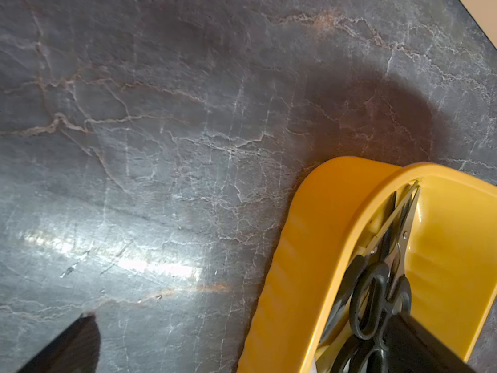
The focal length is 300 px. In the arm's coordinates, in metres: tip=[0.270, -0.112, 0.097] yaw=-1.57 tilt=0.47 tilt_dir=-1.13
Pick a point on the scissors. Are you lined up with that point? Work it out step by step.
Scissors: pixel (380, 294)
Spot straight below the gripper: (178, 215)
Error right in the image ≈ 0.133 m
Error up in the image ≈ -0.071 m
Image right, in the arm's axes = (cos(yaw), sin(yaw)) = (cos(-1.57), sin(-1.57)) = (0.001, -1.000)
Image up, in the arm's axes = (-sin(yaw), cos(yaw)) = (1.000, 0.001)
Move = error right × image right + error up × image up = 0.133 × (0.001, -1.000) + (-0.071) × (1.000, 0.001) = (-0.071, -0.133) m
Goal = tip + move = (0.270, -0.112) + (-0.071, -0.133) = (0.199, -0.245) m
Length of the move = √((-0.071)² + (-0.133)²) = 0.151 m
Lined up (within 0.02 m)? 0.151 ≥ 0.02, so no
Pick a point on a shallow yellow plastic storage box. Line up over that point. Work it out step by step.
Shallow yellow plastic storage box: pixel (463, 231)
Spot straight below the gripper: (178, 215)
Error right in the image ≈ 0.206 m
Error up in the image ≈ -0.037 m
Image right, in the arm's axes = (cos(yaw), sin(yaw)) = (cos(-1.57), sin(-1.57)) = (0.001, -1.000)
Image up, in the arm's axes = (-sin(yaw), cos(yaw)) = (1.000, 0.001)
Move = error right × image right + error up × image up = 0.206 × (0.001, -1.000) + (-0.037) × (1.000, 0.001) = (-0.037, -0.206) m
Goal = tip + move = (0.270, -0.112) + (-0.037, -0.206) = (0.233, -0.318) m
Length of the move = √((-0.037)² + (-0.206)²) = 0.209 m
Lined up before the move (within 0.02 m)? 0.209 ≥ 0.02, so no
